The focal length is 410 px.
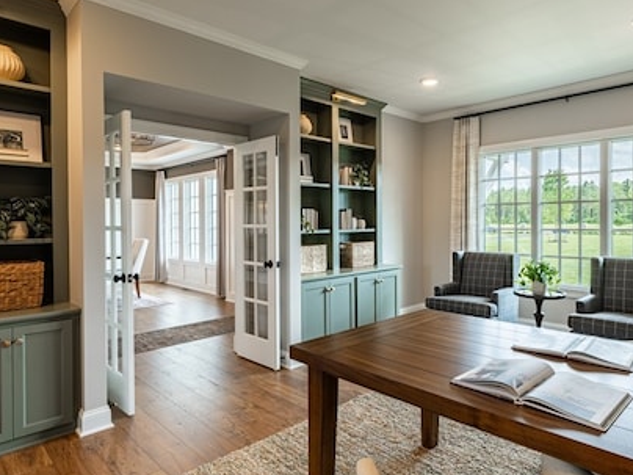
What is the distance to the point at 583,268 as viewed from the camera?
4276 mm

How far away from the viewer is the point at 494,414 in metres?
1.12

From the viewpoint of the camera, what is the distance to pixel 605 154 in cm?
408

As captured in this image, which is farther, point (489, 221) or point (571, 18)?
point (489, 221)

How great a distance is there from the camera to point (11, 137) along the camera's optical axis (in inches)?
112

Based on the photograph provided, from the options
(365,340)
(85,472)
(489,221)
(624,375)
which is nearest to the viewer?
(624,375)

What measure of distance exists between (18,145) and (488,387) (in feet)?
10.2

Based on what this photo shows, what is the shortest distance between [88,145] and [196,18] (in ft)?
3.72

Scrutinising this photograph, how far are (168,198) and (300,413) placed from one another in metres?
7.23

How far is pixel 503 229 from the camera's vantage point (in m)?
4.96

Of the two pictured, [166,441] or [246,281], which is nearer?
[166,441]

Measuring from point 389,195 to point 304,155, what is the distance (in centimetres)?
146

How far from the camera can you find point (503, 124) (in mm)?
4830

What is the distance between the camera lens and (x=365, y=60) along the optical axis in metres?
3.63

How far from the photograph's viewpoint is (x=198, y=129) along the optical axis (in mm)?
3789

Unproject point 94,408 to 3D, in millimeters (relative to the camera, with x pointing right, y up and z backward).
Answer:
(-1358, -1061, -2764)

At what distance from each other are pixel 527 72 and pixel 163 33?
3.24 m

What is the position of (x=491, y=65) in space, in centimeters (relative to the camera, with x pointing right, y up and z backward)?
(164, 160, -363)

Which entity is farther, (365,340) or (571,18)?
(571,18)

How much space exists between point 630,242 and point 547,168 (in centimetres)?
119

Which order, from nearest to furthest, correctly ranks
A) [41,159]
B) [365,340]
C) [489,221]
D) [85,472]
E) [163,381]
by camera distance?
[365,340] < [85,472] < [41,159] < [163,381] < [489,221]

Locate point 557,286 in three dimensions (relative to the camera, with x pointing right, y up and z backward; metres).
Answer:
(2.74, -0.55, -4.41)

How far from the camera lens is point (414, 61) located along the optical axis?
3635mm
